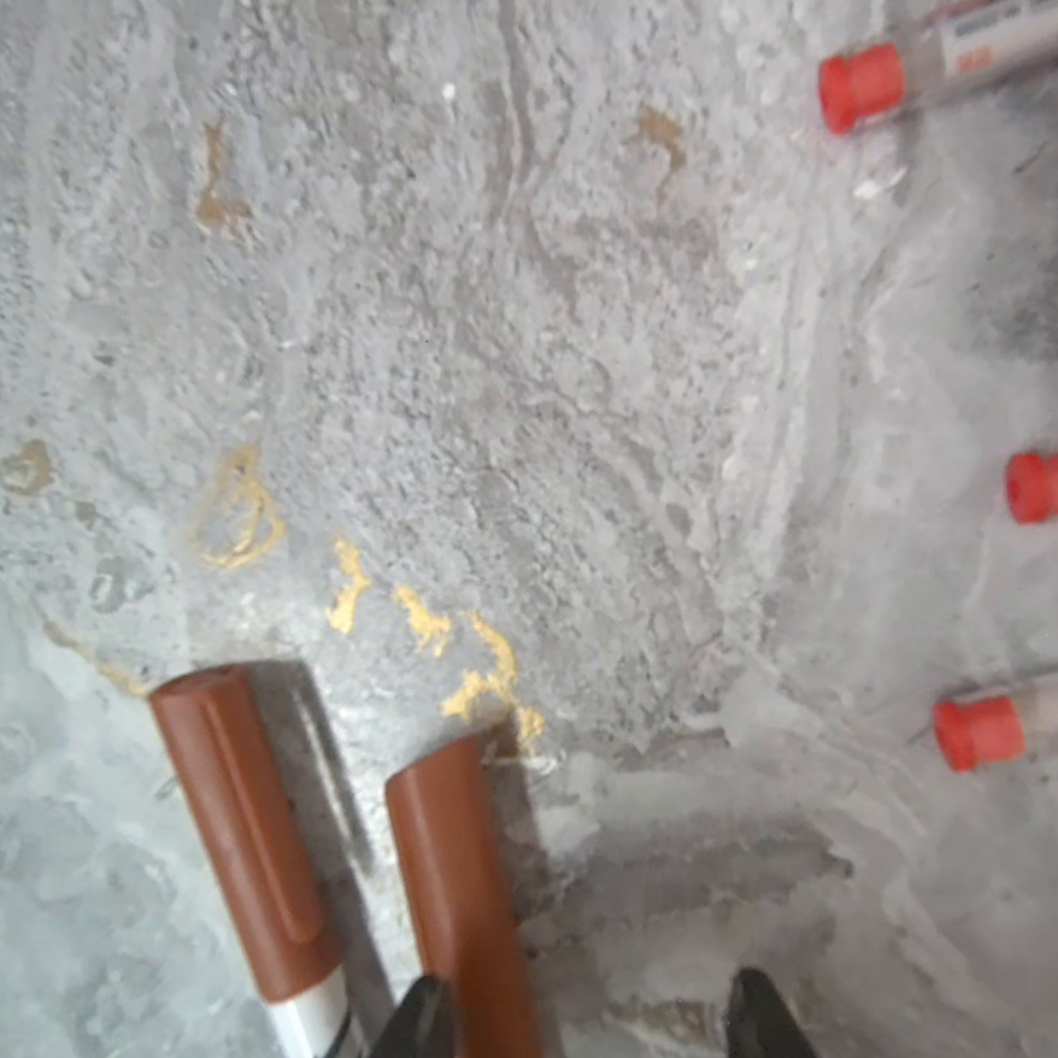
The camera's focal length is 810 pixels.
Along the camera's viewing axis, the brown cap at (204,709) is 10 cm out.
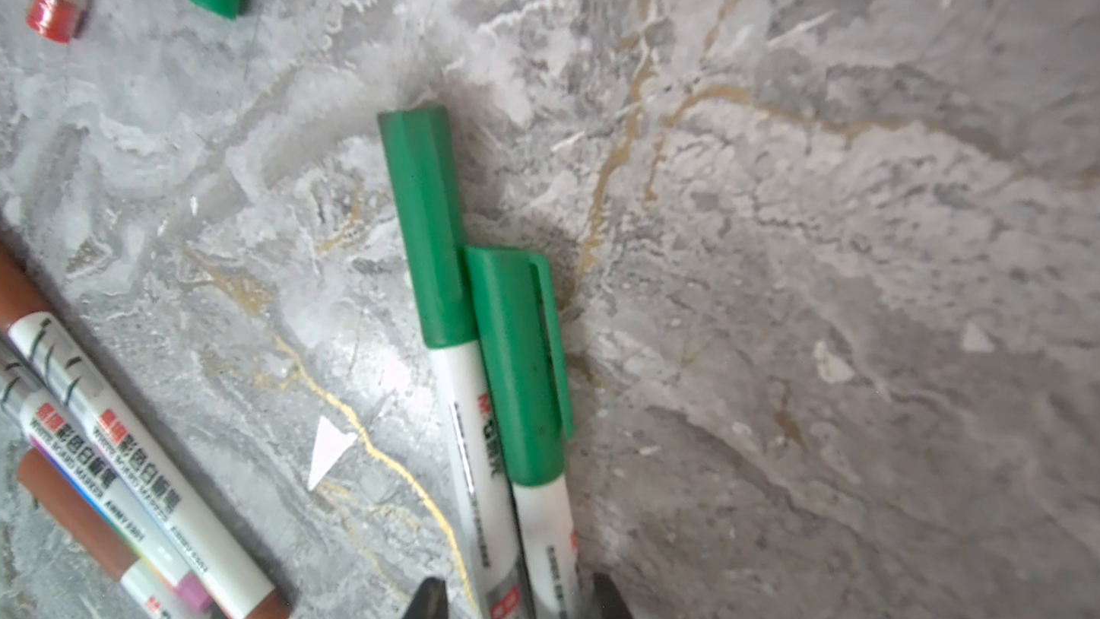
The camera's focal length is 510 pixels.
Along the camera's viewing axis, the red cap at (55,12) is 11 cm out.
